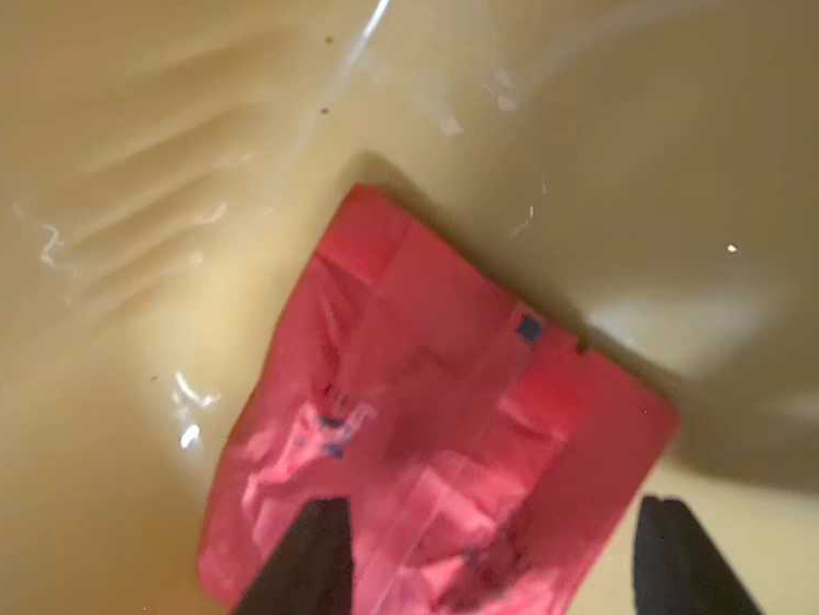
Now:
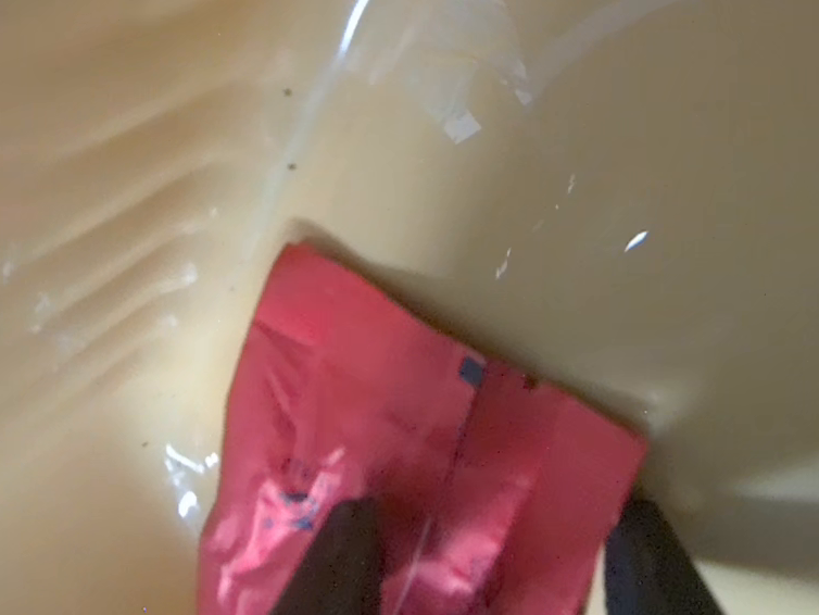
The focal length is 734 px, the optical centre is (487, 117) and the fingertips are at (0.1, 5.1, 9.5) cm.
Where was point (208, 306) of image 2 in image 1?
[230, 245]
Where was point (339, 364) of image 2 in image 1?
[393, 304]
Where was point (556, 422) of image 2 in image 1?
[597, 385]
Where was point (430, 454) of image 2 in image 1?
[472, 400]
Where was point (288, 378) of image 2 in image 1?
[341, 310]
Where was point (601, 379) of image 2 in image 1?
[635, 342]
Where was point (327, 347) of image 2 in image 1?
[383, 286]
